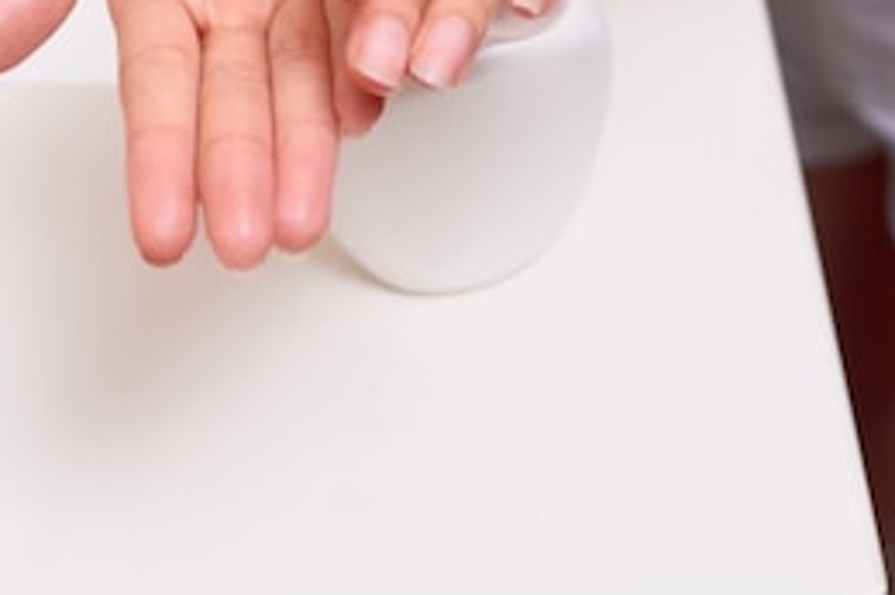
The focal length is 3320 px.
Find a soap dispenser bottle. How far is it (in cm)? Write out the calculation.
Location: (480, 156)
Endpoints: (370, 273), (604, 18)
Apparent span = √((604 - 370)² + (273 - 18)²) = 346 px
Real span ≈ 8.6 cm
Depth = focal length · real span / apparent span = 3320 · 8.6 / 346 = 82.5 cm
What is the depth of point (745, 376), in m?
0.832
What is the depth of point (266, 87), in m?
0.801
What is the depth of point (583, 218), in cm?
87.2
